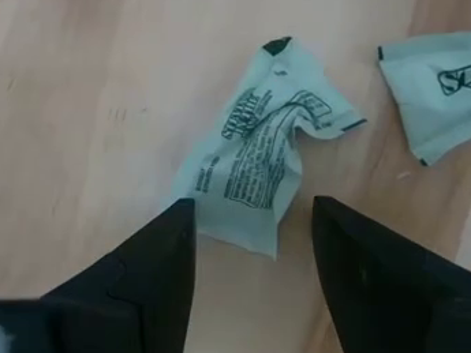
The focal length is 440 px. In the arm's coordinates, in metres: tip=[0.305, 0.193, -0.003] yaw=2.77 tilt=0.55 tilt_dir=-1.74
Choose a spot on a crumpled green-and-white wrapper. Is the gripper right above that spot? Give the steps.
Crumpled green-and-white wrapper: at (258, 147)
Going straight down, the gripper lands at: (258, 218)
Gap right in the picture: about 0.001 m
Gap up in the picture: about 0.017 m
Picture right, in the arm's axes = (cos(yaw), sin(yaw)) = (cos(2.77), sin(2.77)) = (-0.932, 0.363)
Picture up, in the arm's axes = (-sin(yaw), cos(yaw)) = (-0.363, -0.932)
Move = gap right * picture right + gap up * picture up = 0.001 * (-0.932, 0.363) + 0.017 * (-0.363, -0.932) = (-0.007, -0.015) m
New position = tip + move = (0.305, 0.193) + (-0.007, -0.015) = (0.298, 0.178) m
Distance to move = sqrt((-0.007)^2 + (-0.015)^2) = 0.017 m
Lined up (within 0.02 m)? 0.017 < 0.02, so yes
